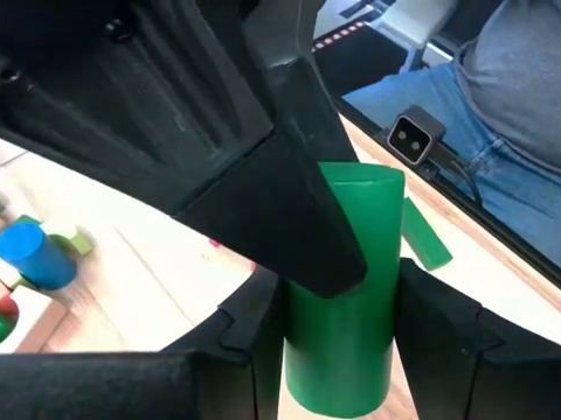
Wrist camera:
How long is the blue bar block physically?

2.5 inches

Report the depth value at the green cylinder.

3.5 inches

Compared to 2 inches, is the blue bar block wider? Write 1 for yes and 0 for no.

0

